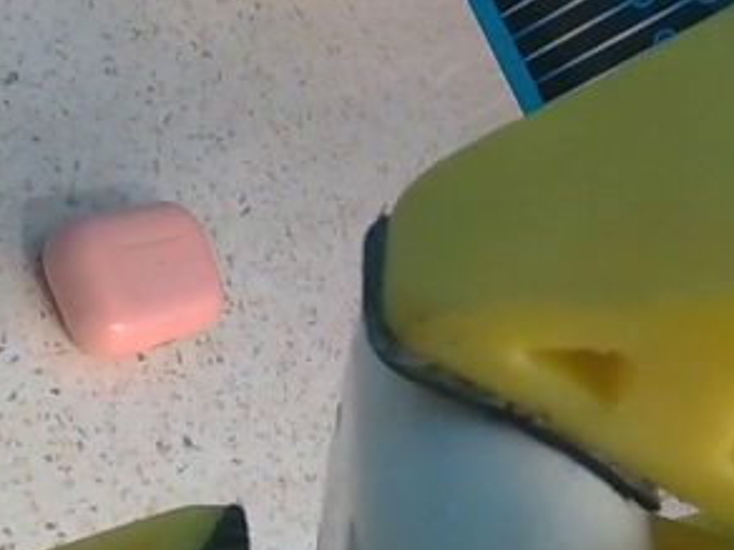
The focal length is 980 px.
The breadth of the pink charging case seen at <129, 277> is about 5.3cm.
